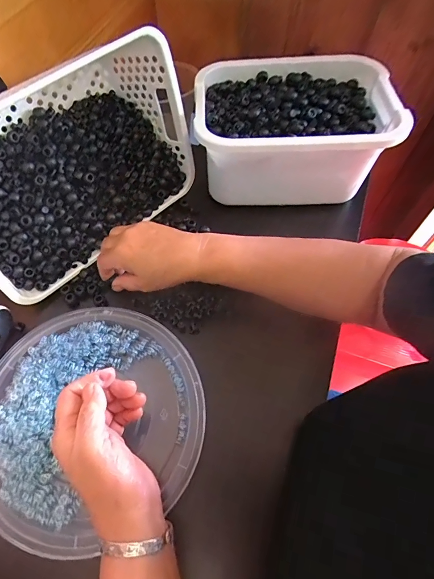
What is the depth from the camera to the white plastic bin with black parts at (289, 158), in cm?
48.6
